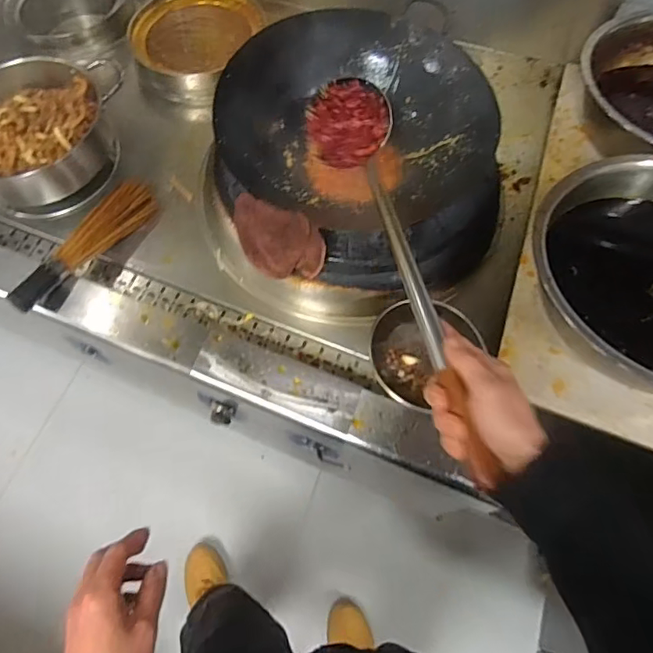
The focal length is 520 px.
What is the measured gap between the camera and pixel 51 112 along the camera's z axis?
856 mm

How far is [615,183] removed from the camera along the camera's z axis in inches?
28.42

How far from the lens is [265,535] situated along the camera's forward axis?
1.49m

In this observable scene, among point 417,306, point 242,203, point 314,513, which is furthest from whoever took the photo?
point 314,513

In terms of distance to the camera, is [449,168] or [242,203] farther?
[449,168]

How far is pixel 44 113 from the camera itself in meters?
0.85

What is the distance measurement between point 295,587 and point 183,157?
3.586 ft

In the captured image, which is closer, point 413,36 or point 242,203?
point 242,203

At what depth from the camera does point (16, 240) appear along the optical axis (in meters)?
0.91

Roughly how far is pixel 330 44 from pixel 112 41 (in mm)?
590

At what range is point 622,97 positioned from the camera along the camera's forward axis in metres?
1.07

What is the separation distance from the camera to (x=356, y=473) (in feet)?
4.69

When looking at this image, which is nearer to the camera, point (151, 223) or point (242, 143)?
point (242, 143)

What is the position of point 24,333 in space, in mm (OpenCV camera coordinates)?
(-926, 17, 1535)

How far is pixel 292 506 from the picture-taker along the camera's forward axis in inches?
58.30

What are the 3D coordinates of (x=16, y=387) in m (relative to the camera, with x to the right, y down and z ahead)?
(-0.949, 0.176, 1.552)

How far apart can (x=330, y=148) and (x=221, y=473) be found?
1.13m

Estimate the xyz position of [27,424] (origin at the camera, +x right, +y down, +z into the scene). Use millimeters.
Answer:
(-879, 277, 1515)

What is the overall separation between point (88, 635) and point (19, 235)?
742 millimetres

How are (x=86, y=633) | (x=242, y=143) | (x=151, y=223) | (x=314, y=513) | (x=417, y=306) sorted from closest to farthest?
1. (x=86, y=633)
2. (x=417, y=306)
3. (x=242, y=143)
4. (x=151, y=223)
5. (x=314, y=513)

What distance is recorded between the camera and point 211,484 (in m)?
1.56

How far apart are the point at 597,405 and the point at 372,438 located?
31.3 centimetres

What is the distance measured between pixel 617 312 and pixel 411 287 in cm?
57.7
